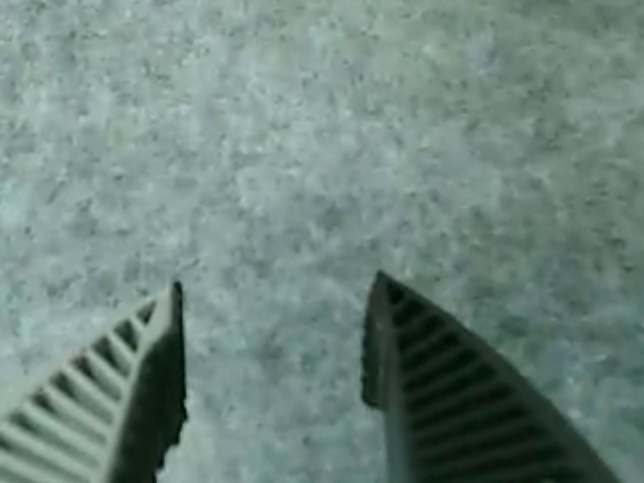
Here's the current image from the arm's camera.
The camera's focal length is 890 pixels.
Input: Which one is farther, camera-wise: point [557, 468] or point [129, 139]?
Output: point [129, 139]
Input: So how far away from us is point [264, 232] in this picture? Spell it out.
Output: seven inches
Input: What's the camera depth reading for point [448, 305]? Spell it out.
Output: six inches
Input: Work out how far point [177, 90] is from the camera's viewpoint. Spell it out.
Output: seven inches
